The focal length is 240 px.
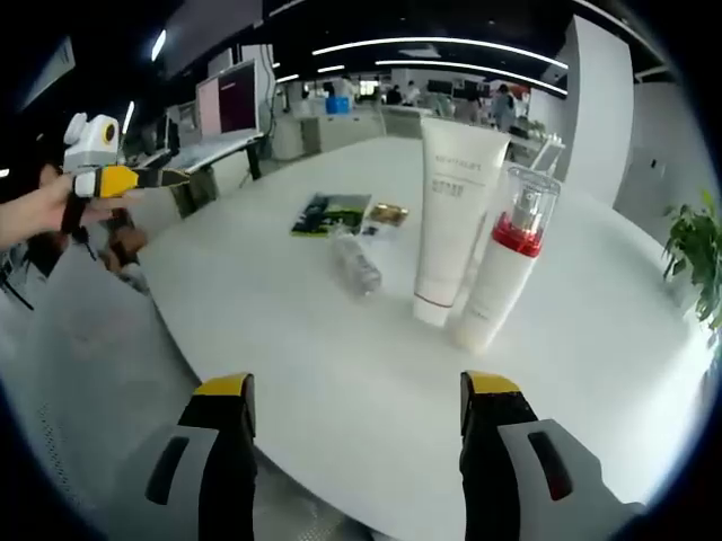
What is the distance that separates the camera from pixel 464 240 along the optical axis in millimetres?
166

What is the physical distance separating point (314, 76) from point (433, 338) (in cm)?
592.7

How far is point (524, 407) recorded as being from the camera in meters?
0.060

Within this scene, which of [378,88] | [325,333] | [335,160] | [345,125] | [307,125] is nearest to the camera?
[325,333]

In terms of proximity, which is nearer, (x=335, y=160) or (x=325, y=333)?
(x=325, y=333)

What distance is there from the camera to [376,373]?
0.199 meters

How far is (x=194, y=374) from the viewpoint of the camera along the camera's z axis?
7.53 inches

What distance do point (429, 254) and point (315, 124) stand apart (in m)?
3.531

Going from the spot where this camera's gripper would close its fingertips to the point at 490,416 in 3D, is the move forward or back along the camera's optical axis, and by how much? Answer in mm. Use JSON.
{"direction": "back", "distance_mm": 65}

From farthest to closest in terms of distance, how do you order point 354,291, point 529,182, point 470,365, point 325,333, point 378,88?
point 378,88
point 354,291
point 325,333
point 470,365
point 529,182

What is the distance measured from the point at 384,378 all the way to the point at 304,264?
7.42 inches

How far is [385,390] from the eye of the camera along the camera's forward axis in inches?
7.30

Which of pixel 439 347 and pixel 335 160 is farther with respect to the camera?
pixel 335 160

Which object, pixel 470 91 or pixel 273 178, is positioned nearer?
pixel 273 178

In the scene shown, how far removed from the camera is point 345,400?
180mm

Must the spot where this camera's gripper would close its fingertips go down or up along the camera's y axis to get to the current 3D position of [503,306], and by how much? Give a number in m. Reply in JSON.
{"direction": "up", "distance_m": 0.028}

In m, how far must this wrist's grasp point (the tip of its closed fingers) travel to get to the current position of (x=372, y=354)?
0.089

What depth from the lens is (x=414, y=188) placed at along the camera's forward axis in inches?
20.01

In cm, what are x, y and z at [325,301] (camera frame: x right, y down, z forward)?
(-3.6, 3.4, 26.7)

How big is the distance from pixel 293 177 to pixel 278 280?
1.393 feet

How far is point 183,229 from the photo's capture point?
1.438 ft

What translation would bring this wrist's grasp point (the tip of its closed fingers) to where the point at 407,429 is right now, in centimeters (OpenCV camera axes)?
(2.9, 7.1, 2.9)

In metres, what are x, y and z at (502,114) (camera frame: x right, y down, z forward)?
(2.373, -2.564, 2.724)

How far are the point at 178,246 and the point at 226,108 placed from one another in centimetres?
48.5

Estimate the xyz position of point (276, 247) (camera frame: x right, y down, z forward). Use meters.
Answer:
(-0.123, -0.037, 0.353)

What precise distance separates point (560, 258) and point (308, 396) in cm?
43.7

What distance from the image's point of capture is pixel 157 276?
1.033 ft
